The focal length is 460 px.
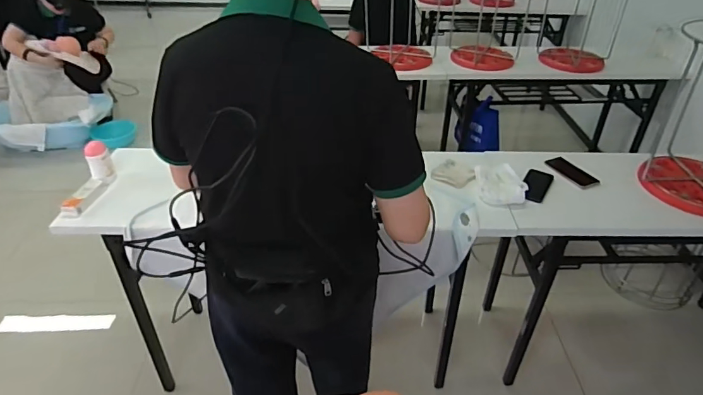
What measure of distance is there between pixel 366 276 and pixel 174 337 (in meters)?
1.039

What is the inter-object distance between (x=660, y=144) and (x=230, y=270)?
2.059 metres

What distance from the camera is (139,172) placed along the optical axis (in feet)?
4.673

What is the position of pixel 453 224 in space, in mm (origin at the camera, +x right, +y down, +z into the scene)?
(271, 73, 1213)

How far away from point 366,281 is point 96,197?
0.809 meters

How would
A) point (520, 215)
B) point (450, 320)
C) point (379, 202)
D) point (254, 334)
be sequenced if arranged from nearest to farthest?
1. point (379, 202)
2. point (254, 334)
3. point (450, 320)
4. point (520, 215)

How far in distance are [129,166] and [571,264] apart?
4.629 feet

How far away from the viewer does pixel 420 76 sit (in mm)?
2274

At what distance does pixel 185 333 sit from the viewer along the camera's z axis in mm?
1689

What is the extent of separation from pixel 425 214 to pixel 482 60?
1.707 m

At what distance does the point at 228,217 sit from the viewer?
840 millimetres

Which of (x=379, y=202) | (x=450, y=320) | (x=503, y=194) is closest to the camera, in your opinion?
(x=379, y=202)

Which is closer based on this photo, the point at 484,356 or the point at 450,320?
the point at 450,320

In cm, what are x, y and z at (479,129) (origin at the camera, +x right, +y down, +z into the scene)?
(67.9, -36.4, 241.8)

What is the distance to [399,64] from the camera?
7.371 ft

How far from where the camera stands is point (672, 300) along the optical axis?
2.092m

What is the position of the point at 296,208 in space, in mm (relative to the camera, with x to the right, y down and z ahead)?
(-91, 18, 781)

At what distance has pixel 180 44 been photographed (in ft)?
2.497

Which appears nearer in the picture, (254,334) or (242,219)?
(242,219)

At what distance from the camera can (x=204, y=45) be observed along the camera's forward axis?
74.4 cm

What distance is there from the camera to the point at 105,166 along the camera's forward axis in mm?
1350

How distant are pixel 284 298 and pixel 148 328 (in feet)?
2.801
